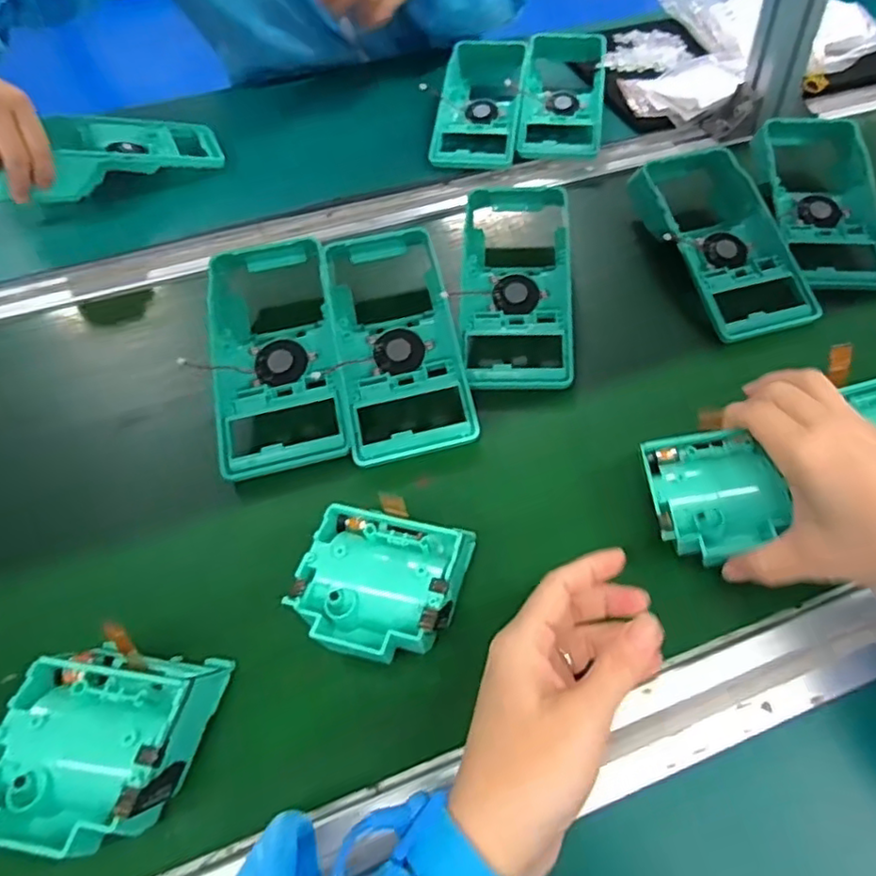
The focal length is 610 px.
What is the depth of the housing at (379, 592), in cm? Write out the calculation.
Edges: (301, 558), (454, 610)
True span ≈ 8.2 cm
Apparent span = √((454 - 301)² + (610 - 558)²) = 162 px
Depth = focal length × true span / apparent span = 610 × 8.2 / 162 = 30.9 cm
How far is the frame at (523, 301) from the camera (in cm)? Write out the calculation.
Edges: (513, 188), (518, 390)
True span ≈ 15.5 cm
Apparent span = √((518 - 513)² + (390 - 188)²) = 202 px
Depth = focal length × true span / apparent span = 610 × 15.5 / 202 = 46.8 cm
